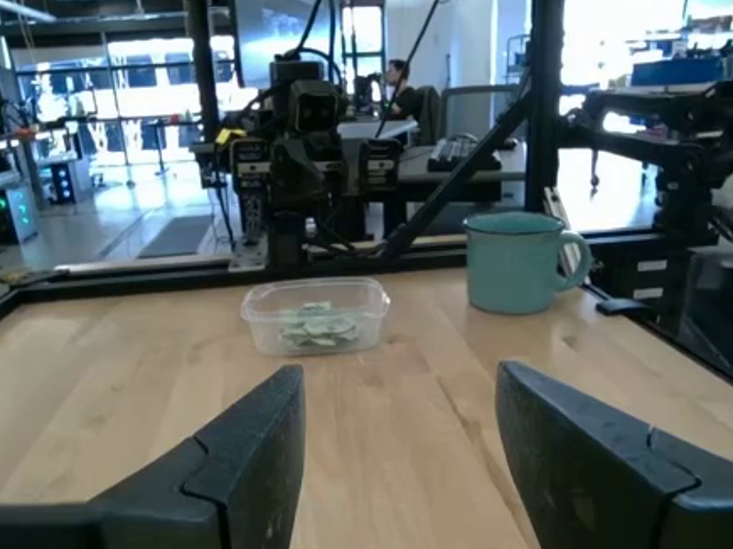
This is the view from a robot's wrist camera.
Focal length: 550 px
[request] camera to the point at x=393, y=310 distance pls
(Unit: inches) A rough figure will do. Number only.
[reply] 25
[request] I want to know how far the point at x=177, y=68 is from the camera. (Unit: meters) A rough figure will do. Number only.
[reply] 4.54
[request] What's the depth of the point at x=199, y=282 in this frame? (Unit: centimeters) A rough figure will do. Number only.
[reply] 74
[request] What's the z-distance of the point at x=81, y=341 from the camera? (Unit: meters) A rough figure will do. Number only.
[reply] 0.59
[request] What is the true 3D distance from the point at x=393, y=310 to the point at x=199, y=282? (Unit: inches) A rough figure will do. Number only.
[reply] 11
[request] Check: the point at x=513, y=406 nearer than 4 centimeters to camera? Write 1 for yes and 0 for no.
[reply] 0
